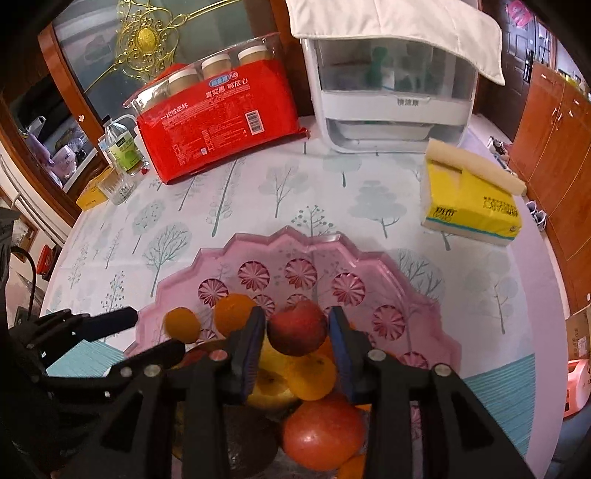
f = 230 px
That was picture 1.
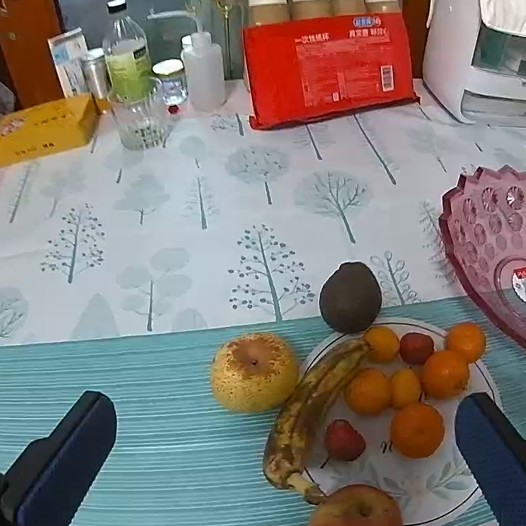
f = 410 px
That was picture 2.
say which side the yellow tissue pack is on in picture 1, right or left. right
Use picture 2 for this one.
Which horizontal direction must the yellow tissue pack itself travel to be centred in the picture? right
